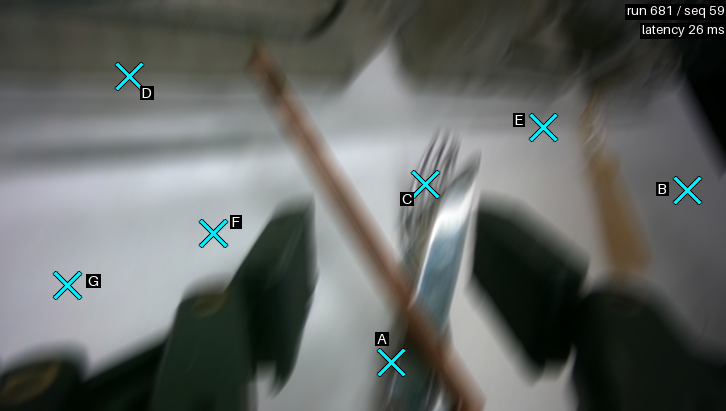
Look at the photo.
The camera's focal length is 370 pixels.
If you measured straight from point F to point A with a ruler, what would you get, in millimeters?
75
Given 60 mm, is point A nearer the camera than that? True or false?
False.
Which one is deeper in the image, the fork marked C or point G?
fork marked C
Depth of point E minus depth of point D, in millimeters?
134
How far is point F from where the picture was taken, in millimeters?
112
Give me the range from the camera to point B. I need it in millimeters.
353
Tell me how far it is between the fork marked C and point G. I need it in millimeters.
124
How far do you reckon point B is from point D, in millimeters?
452
